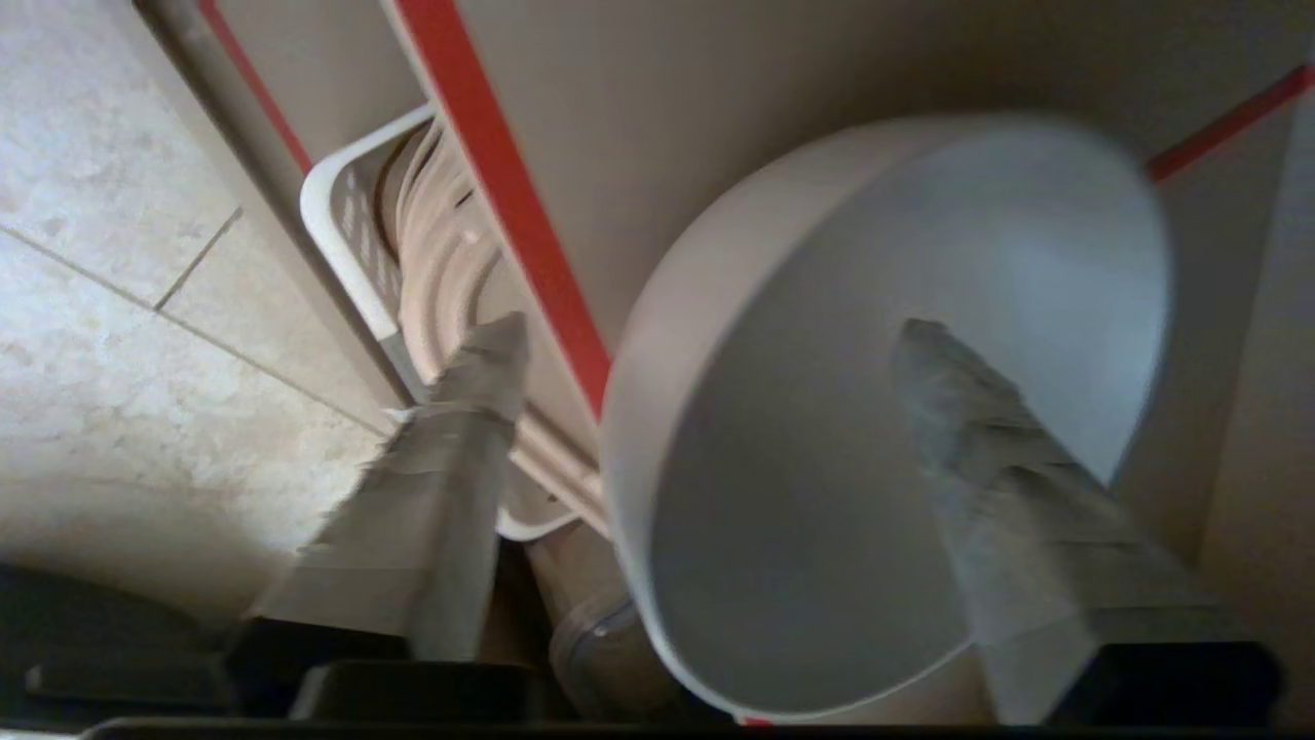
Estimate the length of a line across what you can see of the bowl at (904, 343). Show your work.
Actual span ≈ 10.4 cm
Opposite edges: (689, 685), (1045, 120)
Span in pixels = √((1045 − 689)² + (685 − 120)²) = 668 px
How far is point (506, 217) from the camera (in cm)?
13.3
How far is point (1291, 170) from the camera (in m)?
0.241
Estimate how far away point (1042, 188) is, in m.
0.118
